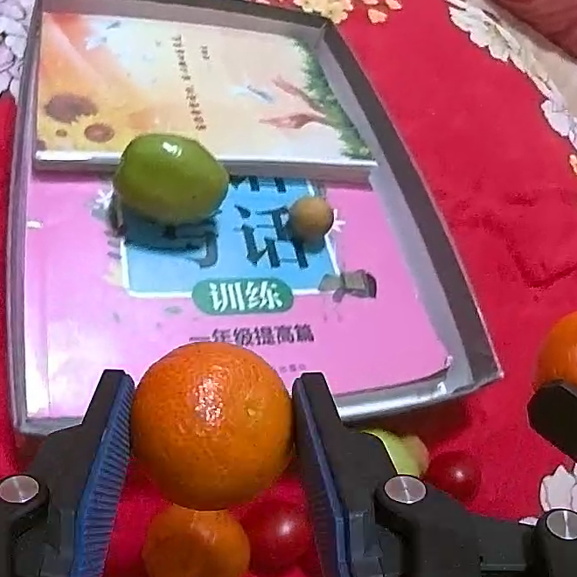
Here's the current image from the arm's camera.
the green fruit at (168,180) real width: 5.2cm
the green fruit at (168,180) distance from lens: 24.3cm
